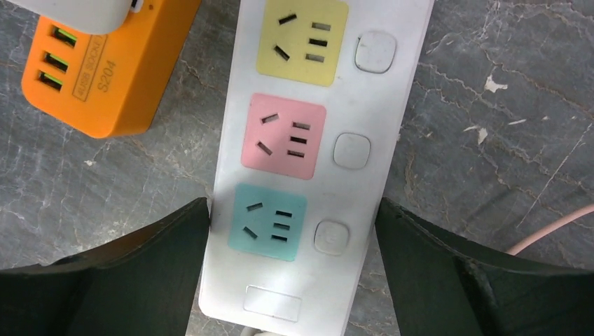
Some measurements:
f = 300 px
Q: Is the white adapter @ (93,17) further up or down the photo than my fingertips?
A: up
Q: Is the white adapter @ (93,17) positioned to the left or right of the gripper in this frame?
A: left
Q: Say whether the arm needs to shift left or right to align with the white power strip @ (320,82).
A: right
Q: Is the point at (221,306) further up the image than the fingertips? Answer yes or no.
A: no
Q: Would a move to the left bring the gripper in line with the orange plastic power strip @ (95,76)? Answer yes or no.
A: yes
